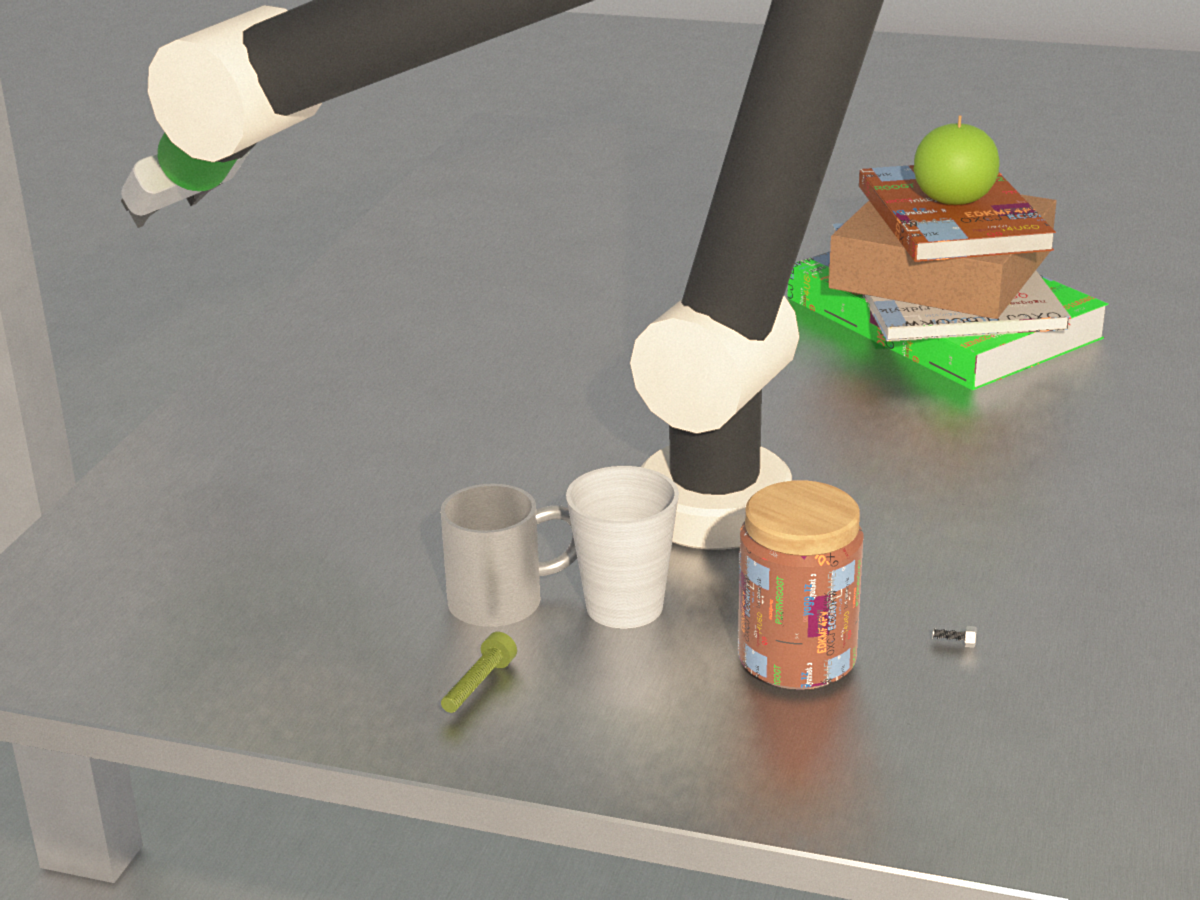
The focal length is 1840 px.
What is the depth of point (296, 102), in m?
1.315
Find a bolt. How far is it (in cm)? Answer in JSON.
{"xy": [491, 658], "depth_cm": 122.8}
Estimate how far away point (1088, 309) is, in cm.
163.8
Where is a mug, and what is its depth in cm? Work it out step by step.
Pixel: (499, 558)
Opposite edges: (505, 485), (515, 622)
Size in the image = sqrt((515 - 505)^2 + (622 - 485)^2) = 137 px
Actual size ≈ 9.7 cm
Distance = focal length * actual size / size in the image = 1840 * 9.7 / 137 = 130.3 cm
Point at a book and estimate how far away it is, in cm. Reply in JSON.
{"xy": [954, 224], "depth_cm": 160.3}
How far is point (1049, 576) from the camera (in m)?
1.327
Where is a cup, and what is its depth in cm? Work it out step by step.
Pixel: (623, 548)
Opposite edges: (622, 466), (622, 627)
Size in the image = 627 - 466 = 161 px
Actual size ≈ 11.2 cm
Distance = focal length * actual size / size in the image = 1840 * 11.2 / 161 = 128.0 cm
